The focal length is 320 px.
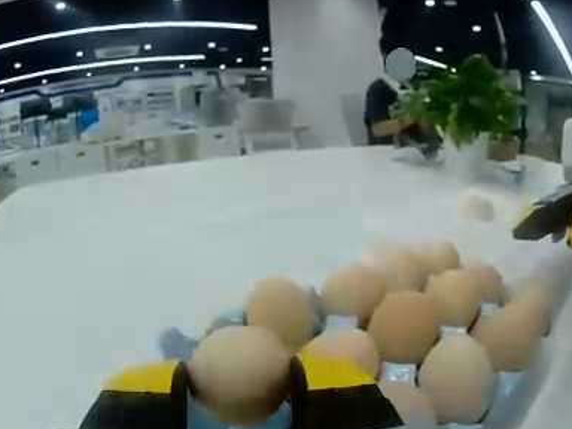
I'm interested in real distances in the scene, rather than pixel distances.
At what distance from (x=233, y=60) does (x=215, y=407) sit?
5.56m

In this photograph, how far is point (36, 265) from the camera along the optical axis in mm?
286

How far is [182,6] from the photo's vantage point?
12.212ft

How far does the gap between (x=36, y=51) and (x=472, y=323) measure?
21.263ft

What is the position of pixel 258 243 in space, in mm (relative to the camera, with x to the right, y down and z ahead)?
(-33, 35, 375)

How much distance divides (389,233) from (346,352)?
0.30 metres

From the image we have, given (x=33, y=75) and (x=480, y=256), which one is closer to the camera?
(x=480, y=256)

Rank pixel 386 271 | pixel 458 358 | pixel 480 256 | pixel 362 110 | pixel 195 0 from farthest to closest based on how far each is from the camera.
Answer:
1. pixel 195 0
2. pixel 362 110
3. pixel 480 256
4. pixel 386 271
5. pixel 458 358

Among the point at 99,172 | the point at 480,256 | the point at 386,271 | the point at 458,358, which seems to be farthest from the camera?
the point at 99,172

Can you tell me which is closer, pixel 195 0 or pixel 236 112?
pixel 236 112

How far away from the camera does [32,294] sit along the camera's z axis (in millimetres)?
233

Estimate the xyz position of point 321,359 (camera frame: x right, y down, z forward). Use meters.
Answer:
(0.014, 0.050, 0.102)

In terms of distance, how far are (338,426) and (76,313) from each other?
24.8cm

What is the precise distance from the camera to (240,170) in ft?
2.63

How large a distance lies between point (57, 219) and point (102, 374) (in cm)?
41.0

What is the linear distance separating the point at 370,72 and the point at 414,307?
150.33 inches

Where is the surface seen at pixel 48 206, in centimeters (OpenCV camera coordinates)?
(-48.8, -1.7, 52.0)

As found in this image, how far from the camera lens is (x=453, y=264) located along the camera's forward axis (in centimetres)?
22.9

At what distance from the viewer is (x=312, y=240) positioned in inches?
15.02

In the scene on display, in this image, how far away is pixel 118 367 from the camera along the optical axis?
171 mm

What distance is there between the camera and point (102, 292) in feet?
0.83

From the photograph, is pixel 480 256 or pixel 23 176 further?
pixel 23 176

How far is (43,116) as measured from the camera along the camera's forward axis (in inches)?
157.20
